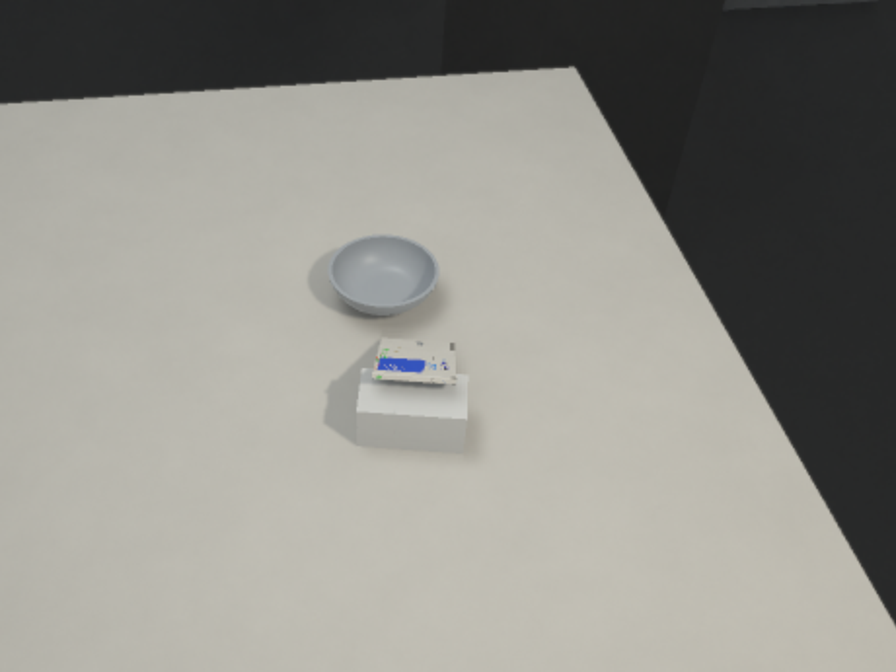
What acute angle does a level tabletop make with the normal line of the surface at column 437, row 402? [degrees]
90°

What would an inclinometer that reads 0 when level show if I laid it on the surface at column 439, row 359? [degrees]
30°

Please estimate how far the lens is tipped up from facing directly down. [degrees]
46°

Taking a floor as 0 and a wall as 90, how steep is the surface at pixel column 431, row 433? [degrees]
90°

